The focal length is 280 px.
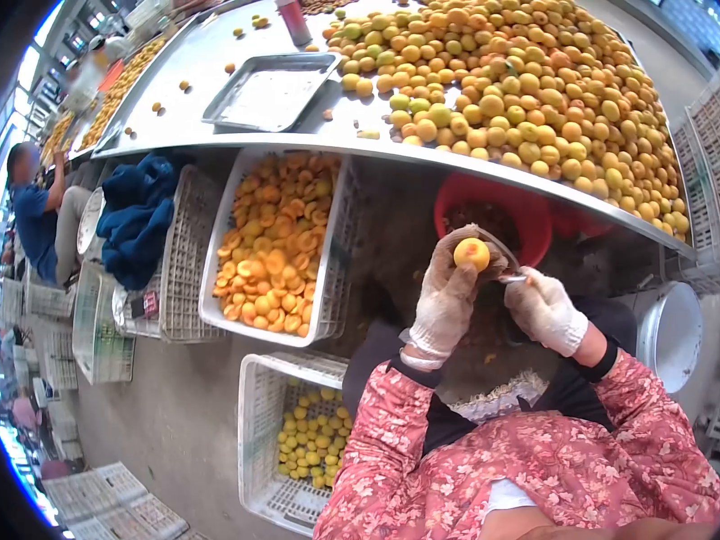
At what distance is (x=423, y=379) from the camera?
323 millimetres

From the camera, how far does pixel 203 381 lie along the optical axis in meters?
0.856

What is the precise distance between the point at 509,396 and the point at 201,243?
958mm

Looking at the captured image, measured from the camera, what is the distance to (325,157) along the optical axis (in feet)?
2.372

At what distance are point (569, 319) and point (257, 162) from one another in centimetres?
82.9

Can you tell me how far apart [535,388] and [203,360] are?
1072 millimetres

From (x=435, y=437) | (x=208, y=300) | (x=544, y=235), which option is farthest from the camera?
(x=208, y=300)

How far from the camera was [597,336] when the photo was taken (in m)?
0.225

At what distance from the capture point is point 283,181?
0.721 meters

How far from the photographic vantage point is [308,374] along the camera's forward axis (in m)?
0.577

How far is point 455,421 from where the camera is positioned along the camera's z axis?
43.8cm

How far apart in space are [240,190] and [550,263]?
1.007 m

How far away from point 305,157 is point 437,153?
43.8cm

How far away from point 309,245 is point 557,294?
0.525m

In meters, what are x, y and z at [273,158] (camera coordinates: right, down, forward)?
(-0.260, -0.322, 0.736)

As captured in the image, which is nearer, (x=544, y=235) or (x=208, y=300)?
(x=544, y=235)

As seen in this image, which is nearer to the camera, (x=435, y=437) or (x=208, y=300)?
(x=435, y=437)

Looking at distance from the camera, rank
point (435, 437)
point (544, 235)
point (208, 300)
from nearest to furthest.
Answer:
point (435, 437) < point (544, 235) < point (208, 300)

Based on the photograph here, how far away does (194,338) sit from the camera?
2.286 feet

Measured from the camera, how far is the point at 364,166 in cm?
84.8

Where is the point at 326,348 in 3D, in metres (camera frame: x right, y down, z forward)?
(-0.109, 0.249, 0.856)

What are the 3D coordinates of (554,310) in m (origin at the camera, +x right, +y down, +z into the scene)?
(0.206, 0.044, 0.238)
